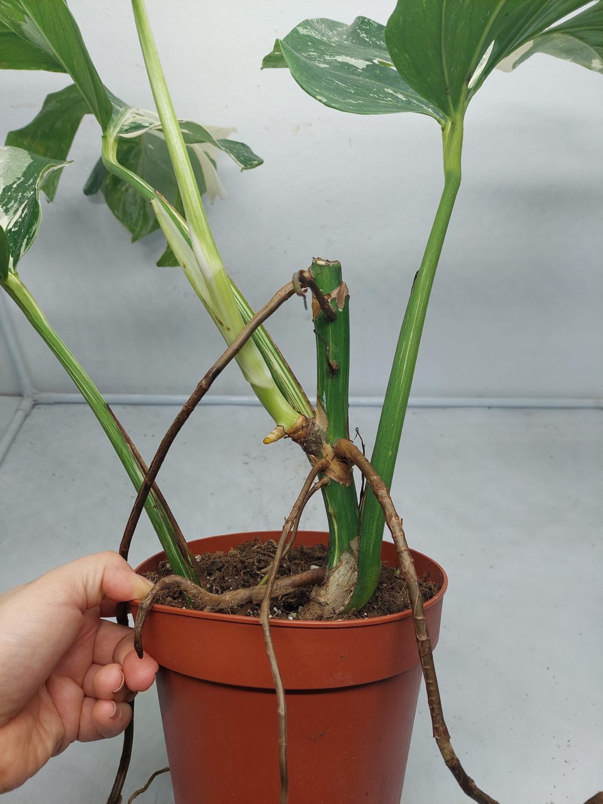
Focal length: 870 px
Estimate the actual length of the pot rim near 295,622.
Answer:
~12.2cm
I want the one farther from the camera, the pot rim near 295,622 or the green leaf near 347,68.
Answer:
the green leaf
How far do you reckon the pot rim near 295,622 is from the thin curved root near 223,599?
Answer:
~4.4cm
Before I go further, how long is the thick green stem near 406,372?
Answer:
~20.5cm
